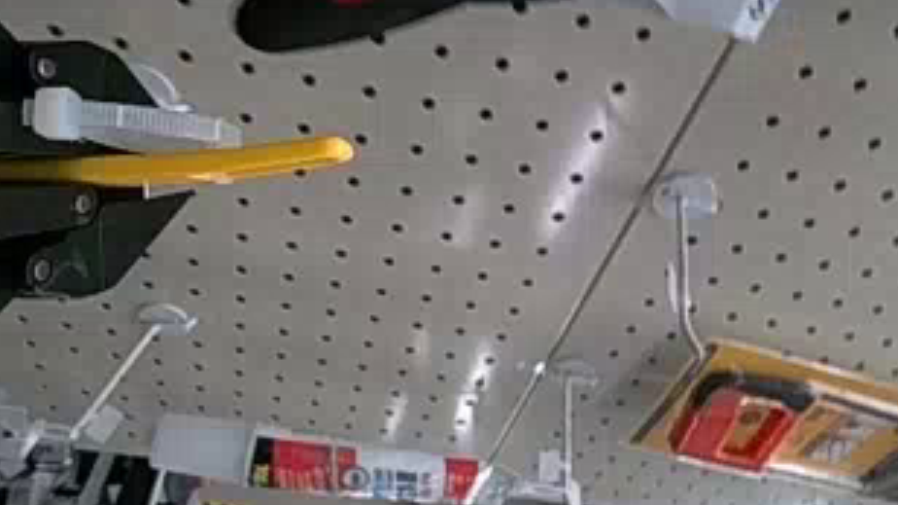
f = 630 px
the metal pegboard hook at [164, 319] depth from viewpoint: 41 cm
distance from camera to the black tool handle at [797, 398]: 41 cm
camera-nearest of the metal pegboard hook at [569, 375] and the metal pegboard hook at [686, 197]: the metal pegboard hook at [686, 197]
